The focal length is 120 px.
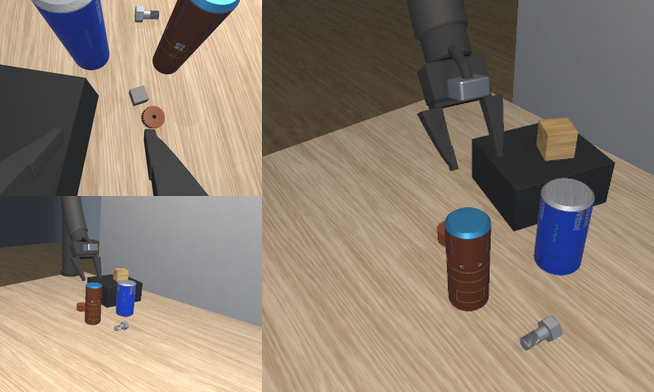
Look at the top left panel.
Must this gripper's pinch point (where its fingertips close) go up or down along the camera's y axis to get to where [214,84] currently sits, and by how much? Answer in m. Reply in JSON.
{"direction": "up", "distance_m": 0.058}

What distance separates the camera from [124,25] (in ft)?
0.833

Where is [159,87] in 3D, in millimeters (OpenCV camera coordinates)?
(53, -19, 225)

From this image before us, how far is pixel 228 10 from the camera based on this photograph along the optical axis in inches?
4.22

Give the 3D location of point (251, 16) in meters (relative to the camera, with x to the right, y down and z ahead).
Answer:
(0.281, -0.191, 0.283)

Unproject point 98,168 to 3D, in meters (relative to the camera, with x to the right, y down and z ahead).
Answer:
(-0.050, 0.109, 0.187)

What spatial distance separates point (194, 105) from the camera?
0.221 meters

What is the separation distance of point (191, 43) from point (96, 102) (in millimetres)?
159

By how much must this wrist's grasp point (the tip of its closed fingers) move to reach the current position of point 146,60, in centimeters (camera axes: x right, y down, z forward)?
(5.3, -10.5, 13.4)

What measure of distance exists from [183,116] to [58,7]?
22.1 cm

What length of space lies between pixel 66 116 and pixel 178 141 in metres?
0.174

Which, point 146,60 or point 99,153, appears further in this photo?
point 146,60

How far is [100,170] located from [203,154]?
16.7cm

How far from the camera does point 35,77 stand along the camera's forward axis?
0.133m

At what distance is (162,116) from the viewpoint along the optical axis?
0.189m

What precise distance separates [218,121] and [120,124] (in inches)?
6.87

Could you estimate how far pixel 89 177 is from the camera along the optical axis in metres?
0.183

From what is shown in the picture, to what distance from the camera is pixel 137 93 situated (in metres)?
0.194

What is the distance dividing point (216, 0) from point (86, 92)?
0.511 feet

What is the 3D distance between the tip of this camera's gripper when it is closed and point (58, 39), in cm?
22.8

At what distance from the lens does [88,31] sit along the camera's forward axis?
13.9 centimetres

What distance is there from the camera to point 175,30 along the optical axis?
14.1cm

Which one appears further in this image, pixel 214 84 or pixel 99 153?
pixel 214 84

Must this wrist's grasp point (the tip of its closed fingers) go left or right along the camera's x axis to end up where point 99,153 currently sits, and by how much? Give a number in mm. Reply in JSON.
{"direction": "left", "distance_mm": 27}

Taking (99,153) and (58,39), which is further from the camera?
(58,39)
